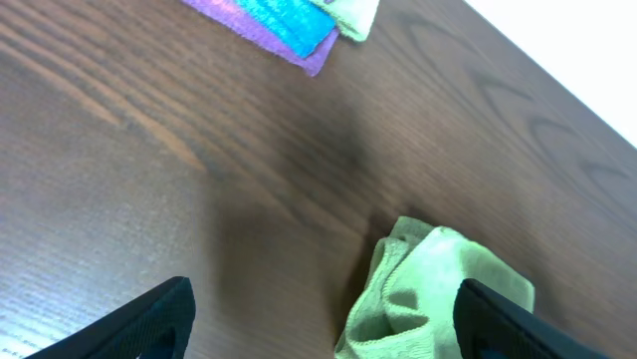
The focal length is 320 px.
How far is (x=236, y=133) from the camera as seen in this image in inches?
9.33

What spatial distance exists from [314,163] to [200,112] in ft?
0.301

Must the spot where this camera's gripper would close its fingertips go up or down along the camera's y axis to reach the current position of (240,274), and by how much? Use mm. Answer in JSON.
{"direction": "down", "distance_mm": 30}

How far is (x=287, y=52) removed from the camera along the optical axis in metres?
0.257

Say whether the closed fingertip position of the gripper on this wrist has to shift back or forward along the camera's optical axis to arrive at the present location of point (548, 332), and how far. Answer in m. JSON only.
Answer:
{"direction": "back", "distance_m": 0.032}

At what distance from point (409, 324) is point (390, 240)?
2.16 inches

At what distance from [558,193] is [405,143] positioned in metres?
0.225

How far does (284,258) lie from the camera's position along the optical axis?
0.756 ft

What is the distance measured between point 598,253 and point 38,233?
0.539 metres

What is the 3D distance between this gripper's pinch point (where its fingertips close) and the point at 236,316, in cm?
13.8

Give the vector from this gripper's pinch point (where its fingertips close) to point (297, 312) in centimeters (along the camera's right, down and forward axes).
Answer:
(-1.6, 5.9, 13.0)

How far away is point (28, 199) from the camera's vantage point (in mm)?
179

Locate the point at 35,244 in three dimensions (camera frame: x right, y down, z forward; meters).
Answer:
(-0.157, 0.036, 0.176)

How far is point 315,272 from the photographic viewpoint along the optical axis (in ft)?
0.778

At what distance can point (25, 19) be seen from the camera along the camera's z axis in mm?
199

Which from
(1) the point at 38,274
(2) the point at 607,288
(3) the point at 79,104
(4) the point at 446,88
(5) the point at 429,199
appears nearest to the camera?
(1) the point at 38,274

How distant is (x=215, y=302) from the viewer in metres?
0.206

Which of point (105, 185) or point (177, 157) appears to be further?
point (177, 157)

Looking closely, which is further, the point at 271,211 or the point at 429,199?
the point at 429,199

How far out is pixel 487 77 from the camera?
1.242 feet

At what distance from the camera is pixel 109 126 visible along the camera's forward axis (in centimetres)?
20.4

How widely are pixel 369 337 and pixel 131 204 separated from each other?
0.173m

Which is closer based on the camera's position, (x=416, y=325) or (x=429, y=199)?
(x=416, y=325)

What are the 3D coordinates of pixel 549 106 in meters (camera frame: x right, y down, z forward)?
(0.299, -0.096, 0.419)

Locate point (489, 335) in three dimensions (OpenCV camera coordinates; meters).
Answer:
(0.040, 0.037, 0.077)

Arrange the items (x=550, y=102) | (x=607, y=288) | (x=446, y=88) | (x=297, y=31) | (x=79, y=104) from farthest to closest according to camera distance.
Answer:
(x=550, y=102)
(x=607, y=288)
(x=446, y=88)
(x=297, y=31)
(x=79, y=104)

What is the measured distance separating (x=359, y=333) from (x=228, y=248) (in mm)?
103
